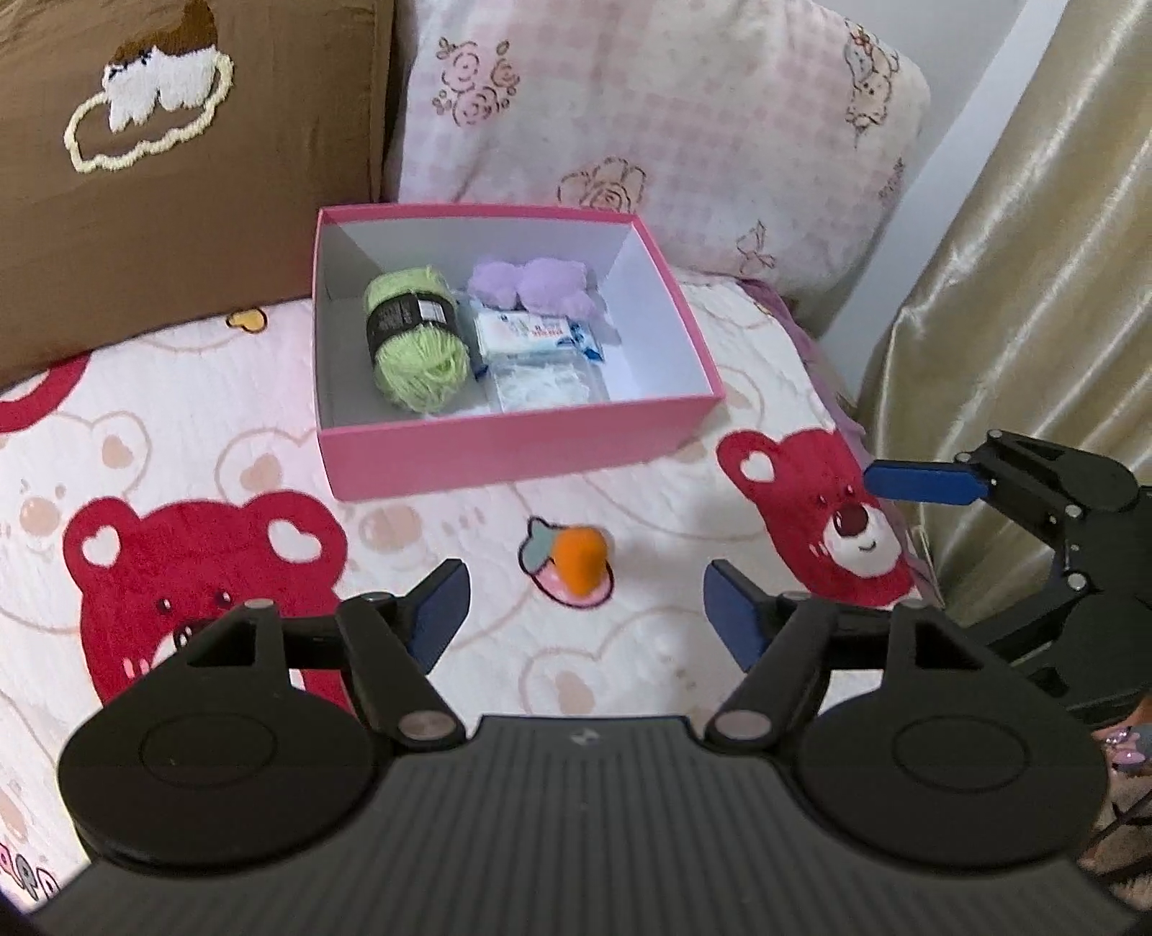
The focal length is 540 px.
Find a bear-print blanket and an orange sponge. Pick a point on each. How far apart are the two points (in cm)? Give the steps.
Bear-print blanket: at (165, 489), depth ≈ 31.5 cm
Orange sponge: at (582, 547), depth ≈ 37.6 cm
Difference across the image ≈ 31.6 cm
Depth difference = 37.6 − 31.5 = 6.1 cm
Total distance = √(difference across the image² + depth difference²) = √(31.6² + 6.1²) = 32.2 cm
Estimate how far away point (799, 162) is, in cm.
49.3
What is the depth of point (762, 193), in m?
0.521
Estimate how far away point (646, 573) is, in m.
0.413
